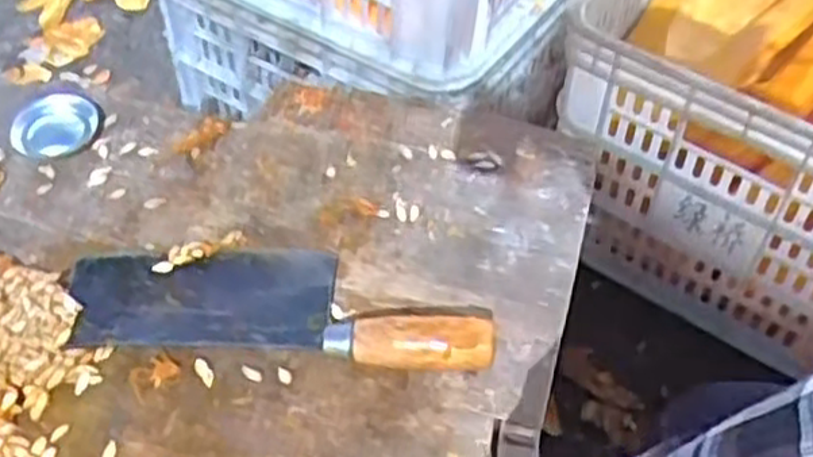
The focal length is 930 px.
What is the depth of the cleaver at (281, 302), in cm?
58.6
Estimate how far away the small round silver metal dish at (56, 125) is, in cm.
70.3
